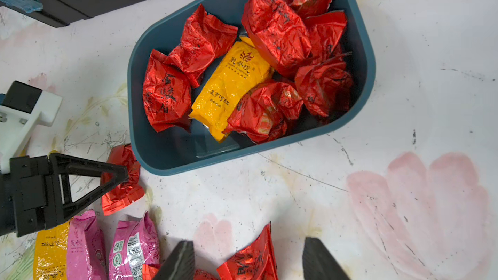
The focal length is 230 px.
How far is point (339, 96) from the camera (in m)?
0.198
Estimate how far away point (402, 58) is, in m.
0.229
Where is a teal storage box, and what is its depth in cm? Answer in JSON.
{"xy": [173, 151], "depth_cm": 28.6}
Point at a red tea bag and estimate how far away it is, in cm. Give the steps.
Pixel: (166, 87)
Opposite edges: (143, 91), (190, 89)
Size in pixels = sqrt((190 - 143)^2 + (91 - 89)^2) = 47 px
True size: about 5.5 cm
Depth = focal length * true size / size in pixels = 230 * 5.5 / 47 = 26.9 cm
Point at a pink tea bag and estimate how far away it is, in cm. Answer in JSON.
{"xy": [134, 251], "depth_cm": 27.3}
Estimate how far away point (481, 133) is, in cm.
19.6
